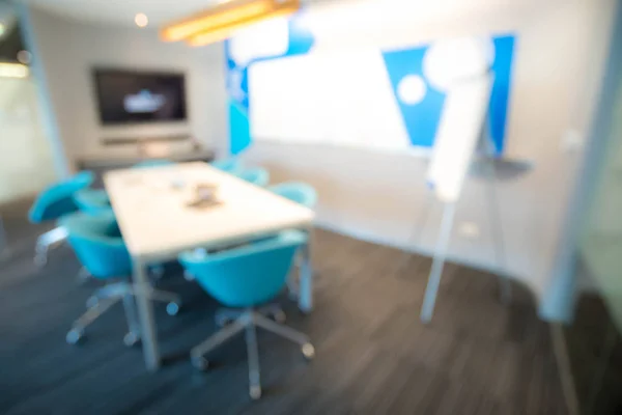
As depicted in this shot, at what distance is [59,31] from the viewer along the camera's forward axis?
15.1ft

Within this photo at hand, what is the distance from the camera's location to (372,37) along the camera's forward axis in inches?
144

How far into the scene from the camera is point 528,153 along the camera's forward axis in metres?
2.88

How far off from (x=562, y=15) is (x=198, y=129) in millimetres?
5195

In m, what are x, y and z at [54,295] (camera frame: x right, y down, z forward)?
(-2.10, 0.72, 2.84)

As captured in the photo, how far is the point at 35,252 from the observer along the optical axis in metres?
3.62

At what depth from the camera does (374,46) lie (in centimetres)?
364

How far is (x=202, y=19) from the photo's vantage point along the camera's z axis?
8.82 ft

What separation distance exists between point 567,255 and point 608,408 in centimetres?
109

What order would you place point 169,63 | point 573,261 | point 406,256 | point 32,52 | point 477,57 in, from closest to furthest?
point 573,261, point 477,57, point 406,256, point 32,52, point 169,63

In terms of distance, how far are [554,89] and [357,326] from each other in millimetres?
2297

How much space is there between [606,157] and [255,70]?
4147mm

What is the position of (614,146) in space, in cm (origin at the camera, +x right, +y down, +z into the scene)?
(164, -33, 188)

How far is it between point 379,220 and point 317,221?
98cm

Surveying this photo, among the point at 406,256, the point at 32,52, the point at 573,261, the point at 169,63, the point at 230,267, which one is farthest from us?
the point at 169,63

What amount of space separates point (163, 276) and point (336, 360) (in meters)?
1.85

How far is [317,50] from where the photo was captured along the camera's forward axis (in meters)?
4.11

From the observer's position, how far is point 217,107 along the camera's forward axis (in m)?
5.93

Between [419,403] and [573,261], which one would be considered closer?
[419,403]

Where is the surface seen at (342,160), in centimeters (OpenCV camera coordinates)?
(38, -57, 420)

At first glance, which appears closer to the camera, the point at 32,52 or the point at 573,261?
the point at 573,261

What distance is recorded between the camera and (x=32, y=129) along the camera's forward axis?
200 inches

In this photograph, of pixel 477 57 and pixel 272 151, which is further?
pixel 272 151
